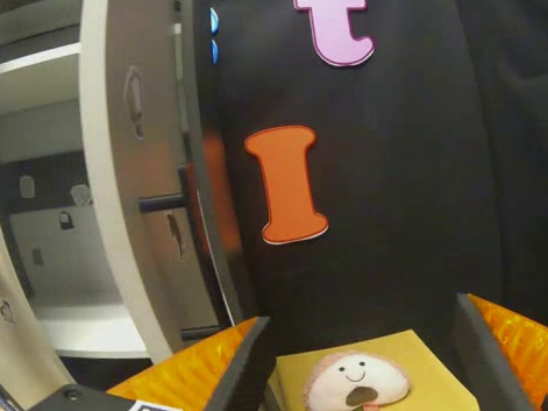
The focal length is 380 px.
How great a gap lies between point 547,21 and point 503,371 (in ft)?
3.22

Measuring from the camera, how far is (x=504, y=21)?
764 millimetres

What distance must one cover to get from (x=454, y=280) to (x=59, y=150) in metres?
1.07

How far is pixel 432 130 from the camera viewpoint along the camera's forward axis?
0.90 meters

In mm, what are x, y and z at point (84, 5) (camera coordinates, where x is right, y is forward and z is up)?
(-119, 168, 123)

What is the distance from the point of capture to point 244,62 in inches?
33.21

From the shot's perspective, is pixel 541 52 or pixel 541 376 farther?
pixel 541 52

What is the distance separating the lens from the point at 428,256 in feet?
3.12

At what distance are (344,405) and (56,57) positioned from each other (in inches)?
33.39

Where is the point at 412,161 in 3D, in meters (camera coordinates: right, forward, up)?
(0.357, 0.908, 0.127)

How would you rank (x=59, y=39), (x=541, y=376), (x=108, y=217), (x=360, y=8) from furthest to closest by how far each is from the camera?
(x=360, y=8)
(x=59, y=39)
(x=108, y=217)
(x=541, y=376)

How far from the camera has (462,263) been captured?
37.80 inches

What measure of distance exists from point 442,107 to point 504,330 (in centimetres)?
93.3

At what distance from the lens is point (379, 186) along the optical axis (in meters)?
0.92

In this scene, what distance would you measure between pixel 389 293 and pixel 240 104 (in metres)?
0.69

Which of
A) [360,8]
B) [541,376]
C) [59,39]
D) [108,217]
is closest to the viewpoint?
[541,376]

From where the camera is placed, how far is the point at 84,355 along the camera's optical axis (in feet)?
1.65

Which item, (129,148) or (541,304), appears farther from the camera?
(541,304)

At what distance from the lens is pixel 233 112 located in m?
0.86

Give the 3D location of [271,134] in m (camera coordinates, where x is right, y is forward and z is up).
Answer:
(-0.008, 0.879, 0.191)

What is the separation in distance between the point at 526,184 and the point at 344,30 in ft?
2.27

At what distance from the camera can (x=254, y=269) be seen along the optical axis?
0.93 m

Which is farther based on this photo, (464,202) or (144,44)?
(464,202)
